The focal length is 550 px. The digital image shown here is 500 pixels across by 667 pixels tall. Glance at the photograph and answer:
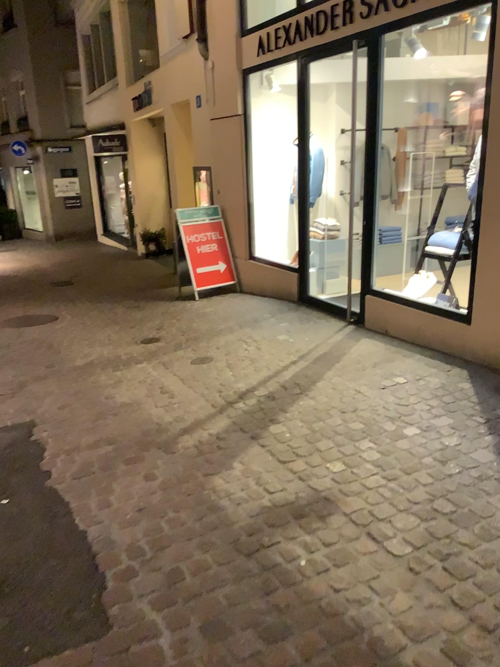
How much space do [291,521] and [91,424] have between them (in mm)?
1607

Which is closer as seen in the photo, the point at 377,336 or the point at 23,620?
the point at 23,620

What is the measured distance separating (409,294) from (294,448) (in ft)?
7.61

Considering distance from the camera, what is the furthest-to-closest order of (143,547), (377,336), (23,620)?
(377,336) → (143,547) → (23,620)

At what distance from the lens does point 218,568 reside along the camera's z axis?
6.79 ft

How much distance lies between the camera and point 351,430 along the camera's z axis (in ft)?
10.3

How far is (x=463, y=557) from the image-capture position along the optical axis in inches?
80.3

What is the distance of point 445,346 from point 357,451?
177 centimetres

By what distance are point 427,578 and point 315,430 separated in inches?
51.0

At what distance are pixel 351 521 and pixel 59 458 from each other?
162cm

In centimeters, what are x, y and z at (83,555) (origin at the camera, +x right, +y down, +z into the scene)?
(-65, 90, 219)

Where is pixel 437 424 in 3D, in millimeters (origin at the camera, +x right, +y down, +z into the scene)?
(1073, 560, 3152)

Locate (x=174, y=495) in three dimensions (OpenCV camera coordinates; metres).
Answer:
(-0.35, 0.79, 2.59)

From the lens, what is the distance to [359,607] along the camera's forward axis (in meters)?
1.84

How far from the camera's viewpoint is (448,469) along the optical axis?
2674mm

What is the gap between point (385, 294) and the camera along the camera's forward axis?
4938mm

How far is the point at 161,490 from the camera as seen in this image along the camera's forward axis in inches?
104

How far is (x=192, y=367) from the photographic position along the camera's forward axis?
173 inches

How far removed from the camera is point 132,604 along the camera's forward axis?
190 cm

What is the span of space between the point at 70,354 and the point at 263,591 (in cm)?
352

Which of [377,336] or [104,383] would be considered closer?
[104,383]

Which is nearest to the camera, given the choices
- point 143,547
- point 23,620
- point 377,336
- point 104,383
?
point 23,620
